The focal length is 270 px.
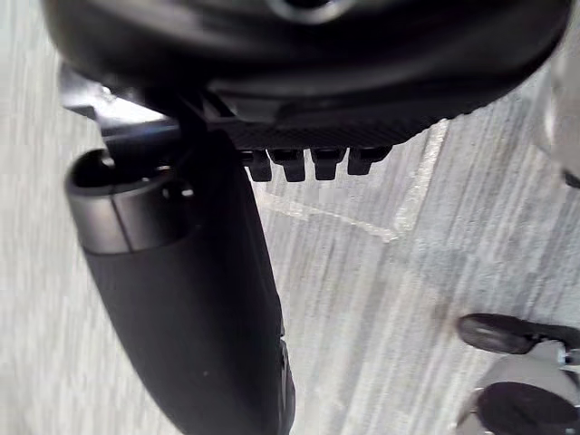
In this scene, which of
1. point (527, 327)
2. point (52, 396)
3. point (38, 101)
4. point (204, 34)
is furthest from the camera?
point (52, 396)

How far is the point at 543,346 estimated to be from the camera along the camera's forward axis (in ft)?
1.495

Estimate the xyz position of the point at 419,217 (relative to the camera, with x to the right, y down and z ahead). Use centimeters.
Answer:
(24.4, -0.6, 54.2)

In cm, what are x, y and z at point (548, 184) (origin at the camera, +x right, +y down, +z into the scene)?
(42.8, -6.0, 46.1)

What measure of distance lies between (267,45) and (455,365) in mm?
657

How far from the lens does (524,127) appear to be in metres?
0.468

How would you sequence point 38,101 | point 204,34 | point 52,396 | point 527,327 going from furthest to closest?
point 52,396 > point 38,101 > point 527,327 > point 204,34

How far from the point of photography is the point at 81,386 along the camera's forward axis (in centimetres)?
113.4

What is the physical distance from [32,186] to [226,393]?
4.967 ft

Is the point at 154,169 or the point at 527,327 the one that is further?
the point at 527,327

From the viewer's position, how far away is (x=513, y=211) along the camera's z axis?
1.589ft

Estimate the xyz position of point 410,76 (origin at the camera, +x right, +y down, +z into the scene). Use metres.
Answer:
(0.019, -0.024, 0.046)

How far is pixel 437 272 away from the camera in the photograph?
1.755 feet

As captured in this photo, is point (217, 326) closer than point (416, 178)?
Yes

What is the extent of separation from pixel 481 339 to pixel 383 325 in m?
0.173

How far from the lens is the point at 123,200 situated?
0.041 metres

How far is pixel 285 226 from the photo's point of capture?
67.9 centimetres

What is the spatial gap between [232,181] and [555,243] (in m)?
0.613

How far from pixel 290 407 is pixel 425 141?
1.827 feet

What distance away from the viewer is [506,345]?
1.556ft

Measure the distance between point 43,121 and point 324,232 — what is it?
3.823 ft

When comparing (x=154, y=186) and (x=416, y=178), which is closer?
(x=154, y=186)

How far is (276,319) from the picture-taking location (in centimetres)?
6.9
